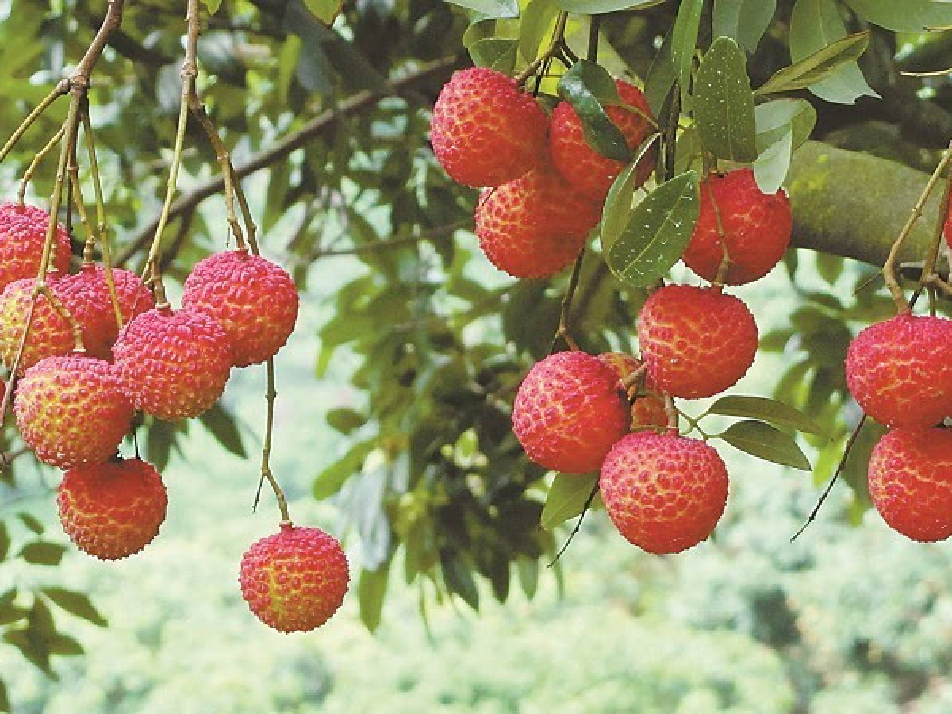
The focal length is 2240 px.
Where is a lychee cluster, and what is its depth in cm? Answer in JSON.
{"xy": [935, 392], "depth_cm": 58.7}
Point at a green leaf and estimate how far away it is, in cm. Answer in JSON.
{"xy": [725, 103], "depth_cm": 57.5}
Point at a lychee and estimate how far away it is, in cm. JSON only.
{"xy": [930, 481], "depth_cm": 61.3}
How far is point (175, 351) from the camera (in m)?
0.569
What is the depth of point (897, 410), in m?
0.594
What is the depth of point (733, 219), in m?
0.595
